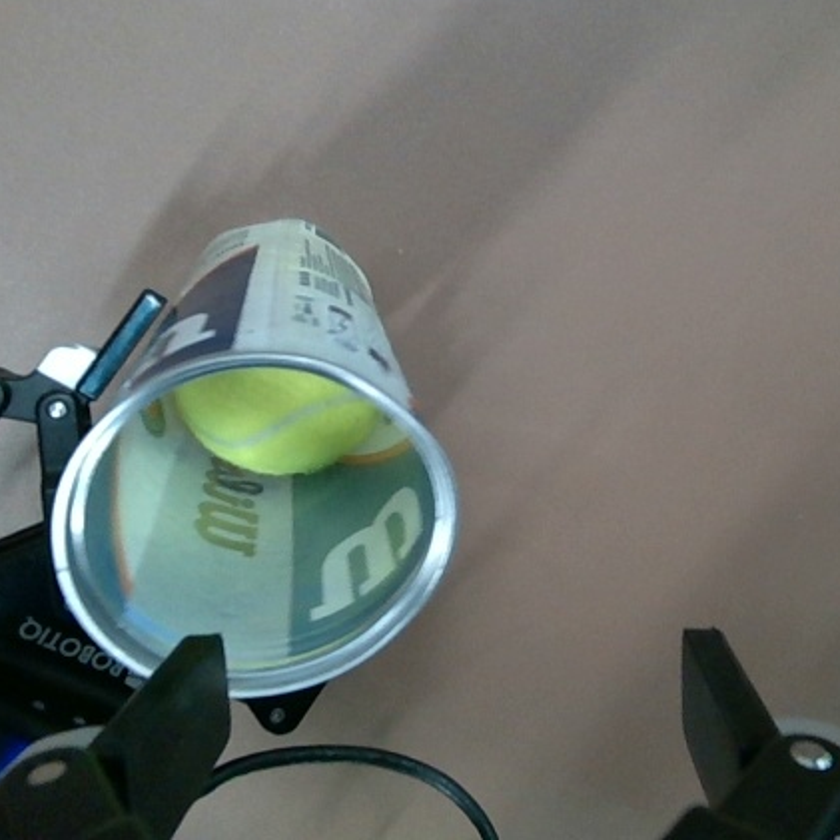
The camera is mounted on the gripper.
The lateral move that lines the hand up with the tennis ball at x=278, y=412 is 2.0 in left.
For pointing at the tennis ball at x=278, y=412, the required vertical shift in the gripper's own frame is up.
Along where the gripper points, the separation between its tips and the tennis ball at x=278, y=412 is 1.9 in.
